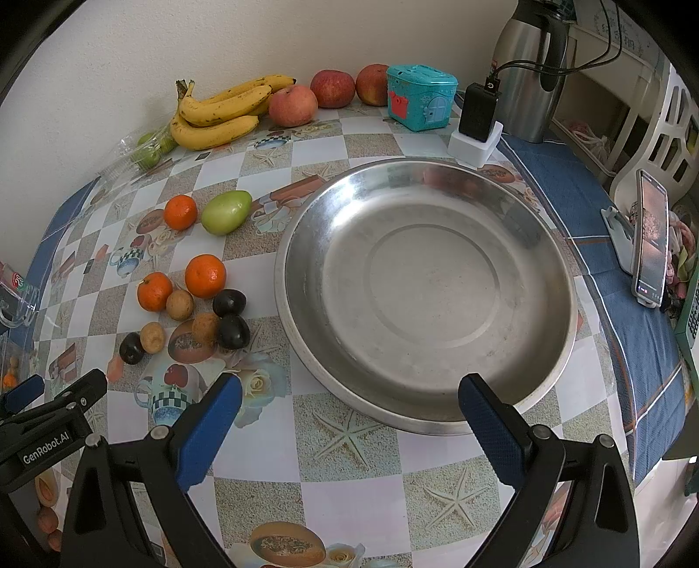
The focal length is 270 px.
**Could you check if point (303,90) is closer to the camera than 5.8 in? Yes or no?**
no

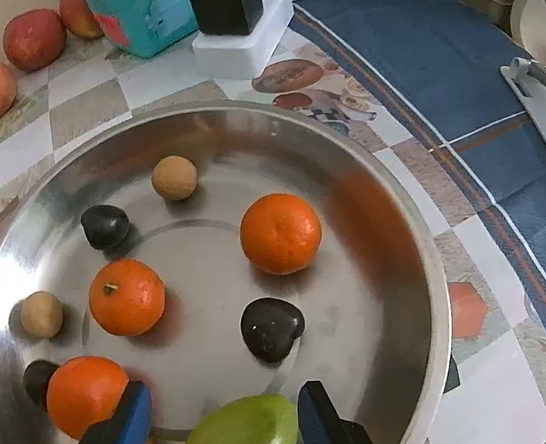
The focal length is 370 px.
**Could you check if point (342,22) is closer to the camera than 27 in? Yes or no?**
yes

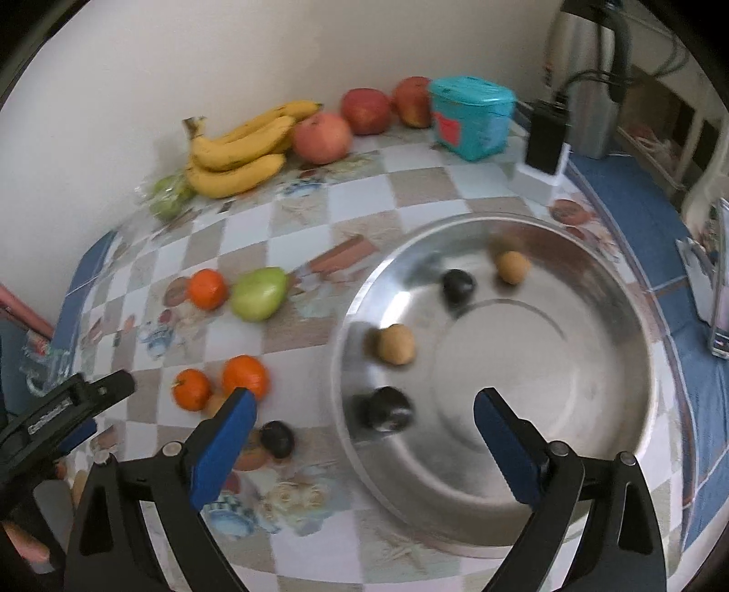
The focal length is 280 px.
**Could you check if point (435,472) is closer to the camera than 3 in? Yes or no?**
no

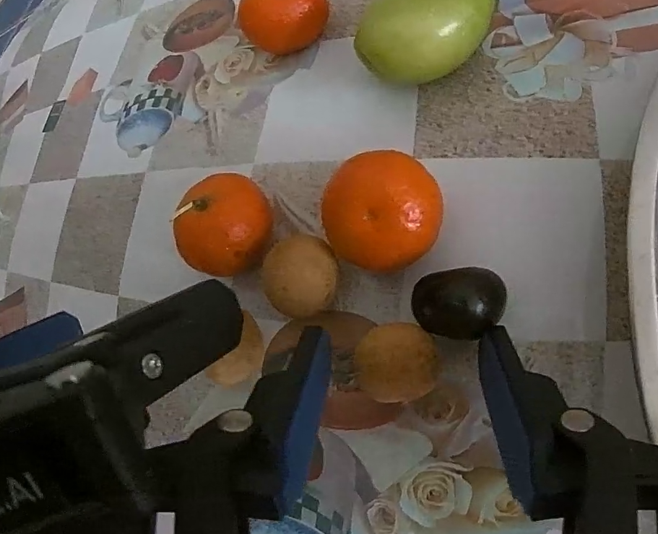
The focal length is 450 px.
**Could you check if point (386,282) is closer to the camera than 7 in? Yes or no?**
yes

